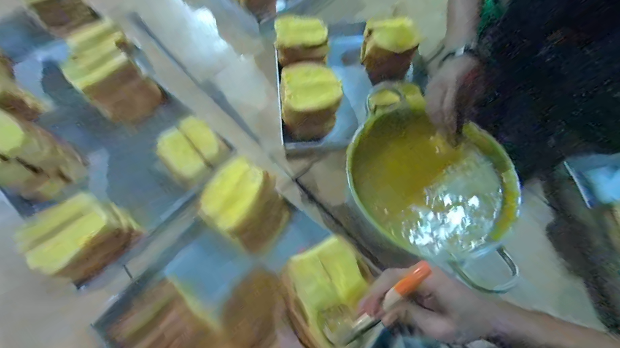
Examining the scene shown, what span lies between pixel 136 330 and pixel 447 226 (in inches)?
23.00

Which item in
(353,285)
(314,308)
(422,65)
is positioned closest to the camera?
(314,308)

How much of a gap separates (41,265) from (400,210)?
63.1 centimetres

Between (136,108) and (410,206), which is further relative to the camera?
(136,108)

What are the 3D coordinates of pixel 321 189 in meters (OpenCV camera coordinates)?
(0.027, 0.038, 0.648)

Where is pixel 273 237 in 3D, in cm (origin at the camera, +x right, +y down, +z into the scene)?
(-7.6, 13.6, 56.8)

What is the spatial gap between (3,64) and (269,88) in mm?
776

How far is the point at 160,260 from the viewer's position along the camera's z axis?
2.015 ft

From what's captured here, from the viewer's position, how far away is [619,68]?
600 mm

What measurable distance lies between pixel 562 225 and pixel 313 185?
24.46 inches

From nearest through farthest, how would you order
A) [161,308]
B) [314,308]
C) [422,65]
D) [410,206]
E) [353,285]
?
1. [314,308]
2. [353,285]
3. [410,206]
4. [161,308]
5. [422,65]

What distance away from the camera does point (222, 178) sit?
519mm

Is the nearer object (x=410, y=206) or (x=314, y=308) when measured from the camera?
(x=314, y=308)

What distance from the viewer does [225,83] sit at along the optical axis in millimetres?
815

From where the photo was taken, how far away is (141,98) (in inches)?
27.32

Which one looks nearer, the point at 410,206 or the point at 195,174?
the point at 410,206

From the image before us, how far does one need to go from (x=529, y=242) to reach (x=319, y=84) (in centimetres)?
61.6

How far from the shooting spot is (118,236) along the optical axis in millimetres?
508

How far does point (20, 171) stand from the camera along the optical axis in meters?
0.57

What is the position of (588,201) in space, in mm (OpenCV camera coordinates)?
(652, 64, 627)

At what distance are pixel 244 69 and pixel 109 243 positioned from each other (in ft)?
1.91

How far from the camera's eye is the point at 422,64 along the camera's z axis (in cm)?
78.5

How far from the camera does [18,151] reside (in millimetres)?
562
